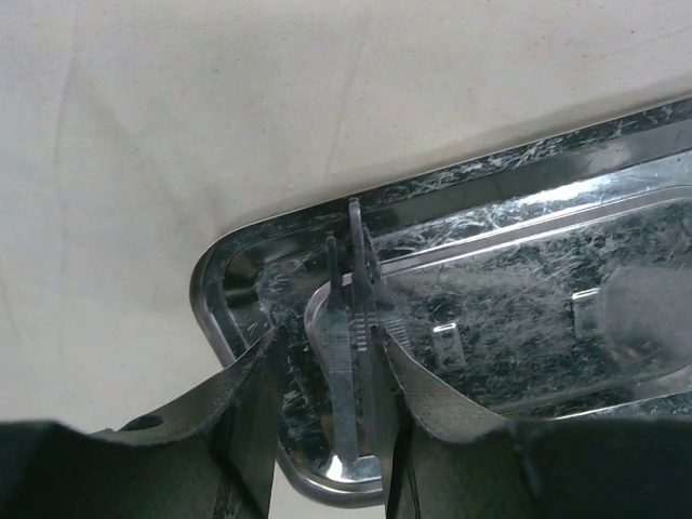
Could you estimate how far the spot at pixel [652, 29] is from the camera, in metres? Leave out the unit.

0.129

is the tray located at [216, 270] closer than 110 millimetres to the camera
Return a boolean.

False

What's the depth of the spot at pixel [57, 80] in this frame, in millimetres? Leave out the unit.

136

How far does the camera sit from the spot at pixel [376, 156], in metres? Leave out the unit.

0.147

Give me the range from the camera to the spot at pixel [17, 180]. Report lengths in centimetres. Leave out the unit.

15.2

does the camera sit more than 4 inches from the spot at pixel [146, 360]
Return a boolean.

True

